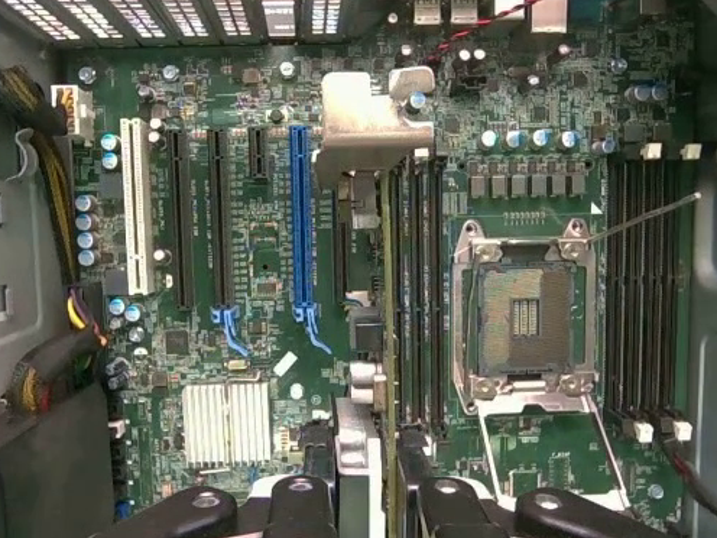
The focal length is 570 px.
Q1. Calculate the distance from the spot at pixel (473, 168) to the spot at pixel (600, 451).
(A) 31.2 cm
(B) 16.9 cm
A1. (B) 16.9 cm

Q2. Find the distance between the spot at pixel (651, 404) and the camera.
(A) 7.9 cm
(B) 31.1 cm
(C) 15.7 cm
(D) 4.0 cm
A2. (B) 31.1 cm

Q3. Do you think the spot at pixel (107, 305) or the spot at pixel (349, 7) is closer to the camera?
(A) the spot at pixel (107, 305)
(B) the spot at pixel (349, 7)
A3. (B) the spot at pixel (349, 7)

Q4. Depth to the spot at pixel (473, 168), please.
(A) 29.6 cm
(B) 49.5 cm
A4. (A) 29.6 cm

Q5. Measure the straight-line distance from the spot at pixel (107, 305) to the spot at pixel (639, 269).
(A) 27.6 cm
(B) 19.4 cm
A5. (A) 27.6 cm

Q6. Is the spot at pixel (561, 48) less than 20 cm away from where the picture was taken?
(A) No
(B) Yes
A6. (A) No

